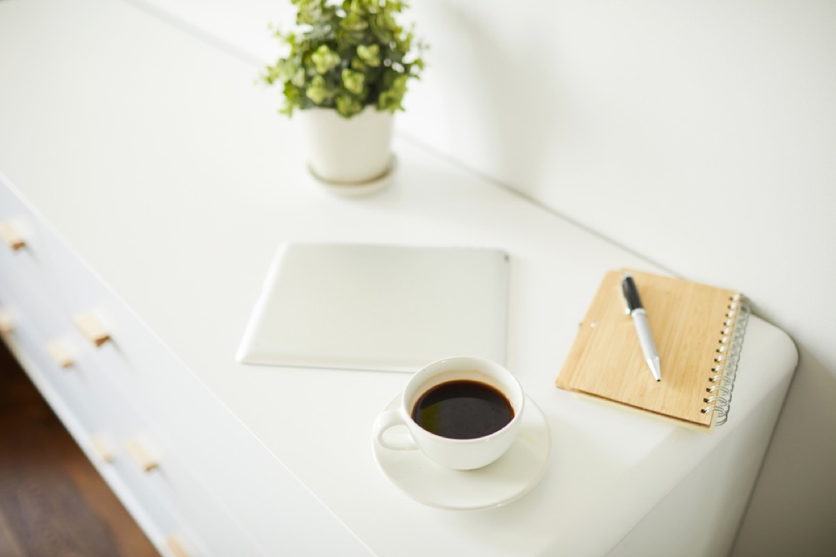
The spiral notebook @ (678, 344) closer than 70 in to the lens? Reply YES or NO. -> YES
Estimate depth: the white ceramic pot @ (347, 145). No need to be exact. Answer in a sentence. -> The camera depth at the white ceramic pot @ (347, 145) is 46 in.
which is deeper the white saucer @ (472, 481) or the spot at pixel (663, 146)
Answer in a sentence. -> Checking the white saucer @ (472, 481) against the spot at pixel (663, 146), the farther from the camera turns out to be the spot at pixel (663, 146).
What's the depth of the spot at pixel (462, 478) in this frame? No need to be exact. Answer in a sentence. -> The range from the camera to the spot at pixel (462, 478) is 35 in.
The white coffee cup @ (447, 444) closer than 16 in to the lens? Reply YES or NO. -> NO
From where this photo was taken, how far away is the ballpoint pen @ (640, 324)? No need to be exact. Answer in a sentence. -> The depth of the ballpoint pen @ (640, 324) is 39 in.
